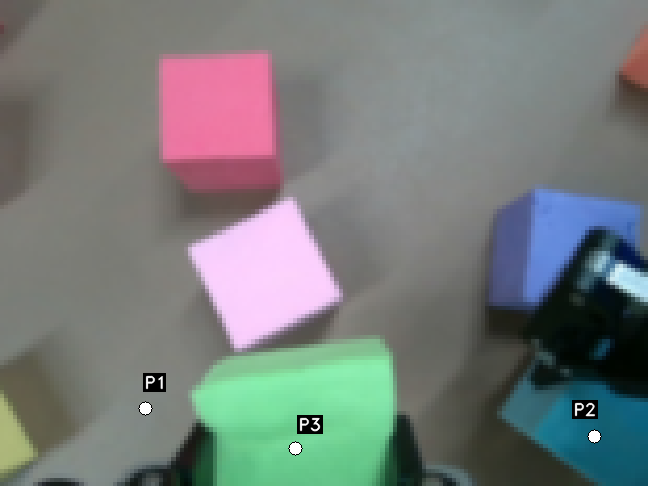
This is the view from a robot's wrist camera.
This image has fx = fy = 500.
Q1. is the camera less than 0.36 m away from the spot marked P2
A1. Yes.

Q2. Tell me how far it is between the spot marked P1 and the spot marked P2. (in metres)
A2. Looks like 0.250 m.

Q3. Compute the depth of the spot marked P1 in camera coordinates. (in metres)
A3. That's 0.301 m.

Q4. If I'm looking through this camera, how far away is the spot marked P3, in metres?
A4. 0.135 m, roughly.

